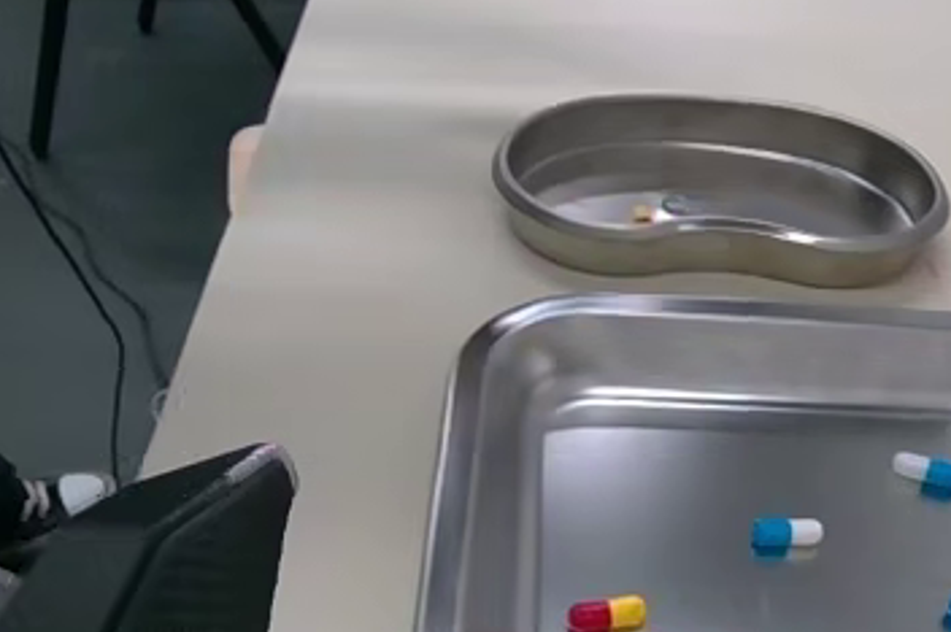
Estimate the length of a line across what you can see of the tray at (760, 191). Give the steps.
Real size ≈ 17.2 cm
Edges: (494, 177), (947, 201)
Apparent size = √((947 − 494)² + (201 − 177)²) = 454 px
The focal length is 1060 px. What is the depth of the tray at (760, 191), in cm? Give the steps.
Depth = focal length × real size / apparent size = 1060 × 17.2 / 454 = 40.2 cm
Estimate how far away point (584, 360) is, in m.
0.338
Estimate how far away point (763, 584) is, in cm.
28.8
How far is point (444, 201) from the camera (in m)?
0.426
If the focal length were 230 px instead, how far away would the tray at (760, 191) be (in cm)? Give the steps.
Depth = focal length × real size / apparent size = 230 × 17.2 / 454 = 8.7 cm
